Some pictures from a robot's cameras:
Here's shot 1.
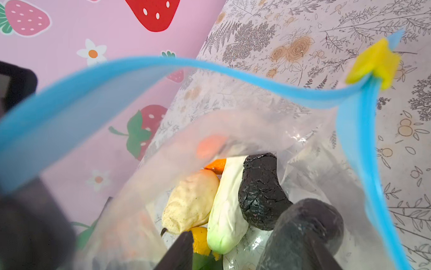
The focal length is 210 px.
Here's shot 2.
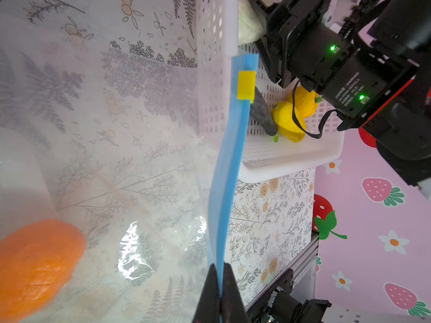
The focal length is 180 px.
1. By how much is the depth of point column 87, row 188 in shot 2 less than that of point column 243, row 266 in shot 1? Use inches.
2.5 in
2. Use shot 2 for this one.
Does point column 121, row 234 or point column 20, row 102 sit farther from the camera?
point column 121, row 234
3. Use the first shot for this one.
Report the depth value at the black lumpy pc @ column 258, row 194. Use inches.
8.2 in
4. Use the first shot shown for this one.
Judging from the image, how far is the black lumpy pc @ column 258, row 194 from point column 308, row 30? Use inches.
10.2 in
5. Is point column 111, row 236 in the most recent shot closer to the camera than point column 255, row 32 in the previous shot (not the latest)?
yes
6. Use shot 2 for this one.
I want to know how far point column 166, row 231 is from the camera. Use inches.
9.7 in
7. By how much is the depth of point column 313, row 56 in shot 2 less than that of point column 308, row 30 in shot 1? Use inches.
4.0 in
